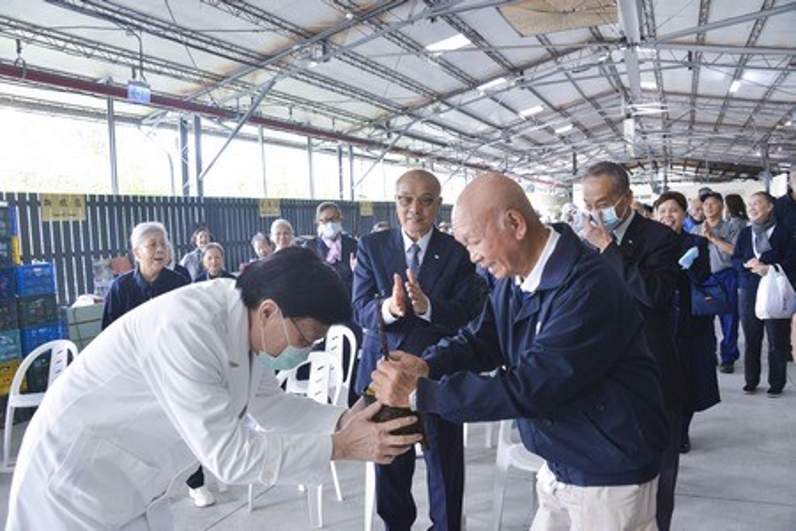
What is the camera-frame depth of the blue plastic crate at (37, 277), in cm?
518.8
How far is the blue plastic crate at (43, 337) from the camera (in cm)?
513.7
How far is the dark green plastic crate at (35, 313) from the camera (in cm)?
516.8
